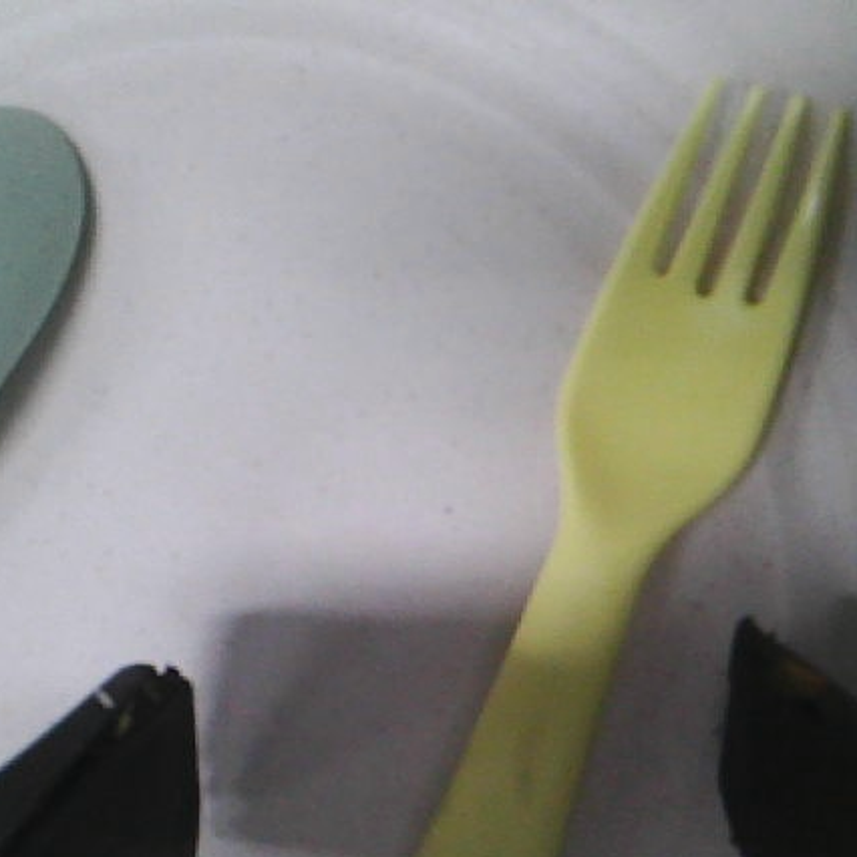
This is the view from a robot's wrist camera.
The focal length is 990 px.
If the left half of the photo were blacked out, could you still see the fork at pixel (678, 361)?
yes
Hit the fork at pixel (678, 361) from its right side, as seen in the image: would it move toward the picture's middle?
yes
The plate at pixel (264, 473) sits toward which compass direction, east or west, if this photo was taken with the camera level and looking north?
west
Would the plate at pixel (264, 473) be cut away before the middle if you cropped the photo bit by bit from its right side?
no
